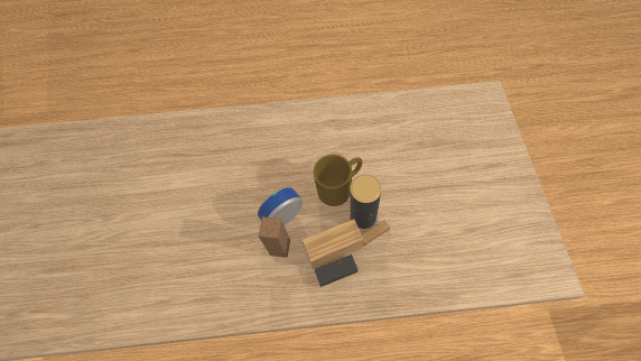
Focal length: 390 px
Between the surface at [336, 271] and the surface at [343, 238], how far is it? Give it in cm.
6.1 cm
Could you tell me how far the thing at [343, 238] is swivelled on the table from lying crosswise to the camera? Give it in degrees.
22°
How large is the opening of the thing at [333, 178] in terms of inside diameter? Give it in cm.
6.5 cm
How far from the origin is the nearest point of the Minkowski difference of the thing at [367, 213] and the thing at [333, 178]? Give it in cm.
1.9 cm
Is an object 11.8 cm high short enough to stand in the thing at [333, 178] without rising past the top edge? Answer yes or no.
no
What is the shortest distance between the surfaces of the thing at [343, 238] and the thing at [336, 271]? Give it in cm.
0.6 cm
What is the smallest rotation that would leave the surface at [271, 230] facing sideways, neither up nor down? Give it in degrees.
89°
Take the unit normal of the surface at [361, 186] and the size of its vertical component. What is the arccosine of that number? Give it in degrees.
0°
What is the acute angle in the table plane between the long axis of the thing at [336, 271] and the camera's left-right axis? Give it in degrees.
20°
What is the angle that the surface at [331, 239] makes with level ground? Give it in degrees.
0°
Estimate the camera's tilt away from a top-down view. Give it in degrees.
27°
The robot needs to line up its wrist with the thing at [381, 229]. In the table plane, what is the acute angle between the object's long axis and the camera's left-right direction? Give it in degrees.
32°
